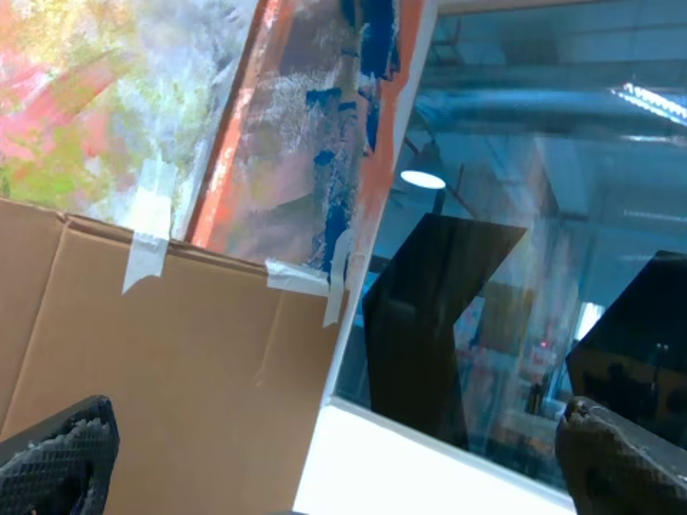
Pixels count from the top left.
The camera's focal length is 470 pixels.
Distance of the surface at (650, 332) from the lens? 0.755 m.
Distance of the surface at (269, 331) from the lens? 0.781 m.
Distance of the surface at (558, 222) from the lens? 0.846 m.
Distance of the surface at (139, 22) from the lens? 0.510 m.
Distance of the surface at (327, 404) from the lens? 0.968 m.
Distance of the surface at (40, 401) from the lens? 0.486 m.
